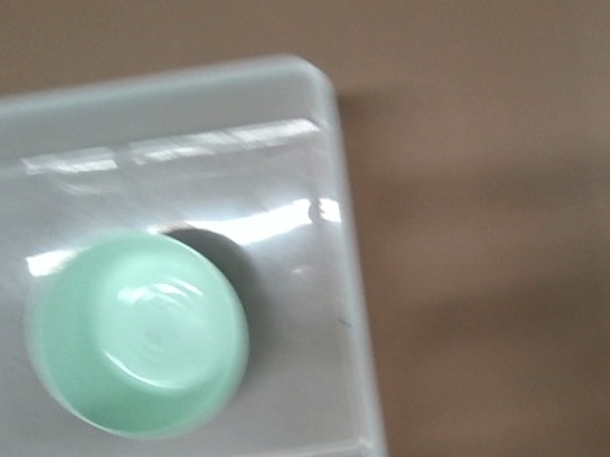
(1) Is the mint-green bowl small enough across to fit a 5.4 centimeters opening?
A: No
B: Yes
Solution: A
